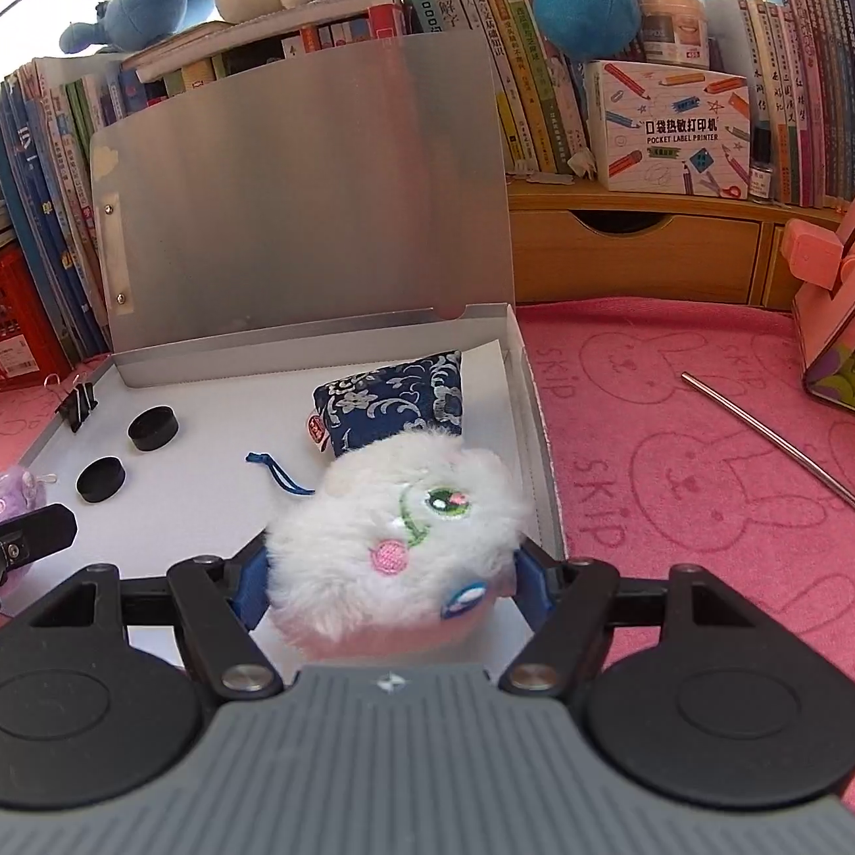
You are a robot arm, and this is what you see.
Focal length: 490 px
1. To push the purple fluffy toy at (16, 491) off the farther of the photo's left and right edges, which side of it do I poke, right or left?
left
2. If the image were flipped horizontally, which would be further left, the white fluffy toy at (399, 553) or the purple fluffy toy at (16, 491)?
the white fluffy toy
